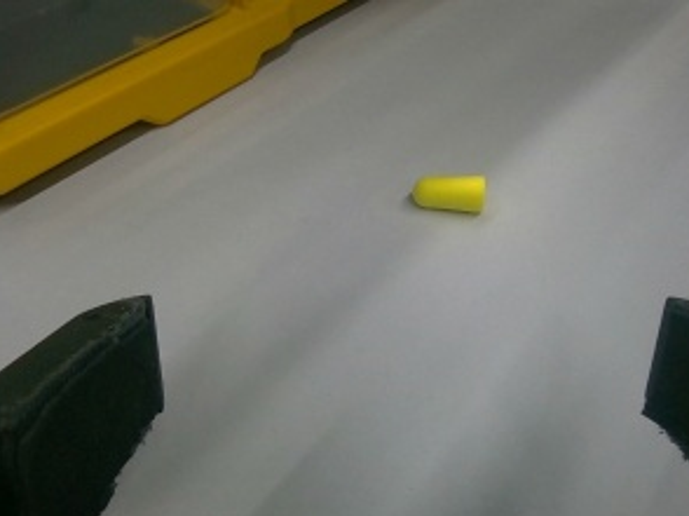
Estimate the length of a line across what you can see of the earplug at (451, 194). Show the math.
Actual span ≈ 2.6 cm
Edges: (411, 194), (486, 194)
Span in pixels = 486 − 411 = 75 px
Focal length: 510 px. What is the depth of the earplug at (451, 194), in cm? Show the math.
Depth = focal length × actual span ÷ span in pixels = 510 × 2.6 ÷ 75 = 17.7 cm
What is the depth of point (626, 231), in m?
0.179
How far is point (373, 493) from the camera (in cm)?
12.7
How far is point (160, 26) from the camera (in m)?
0.206
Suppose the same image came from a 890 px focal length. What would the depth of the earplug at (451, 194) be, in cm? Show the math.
Depth = focal length × actual span ÷ span in pixels = 890 × 2.6 ÷ 75 = 30.9 cm
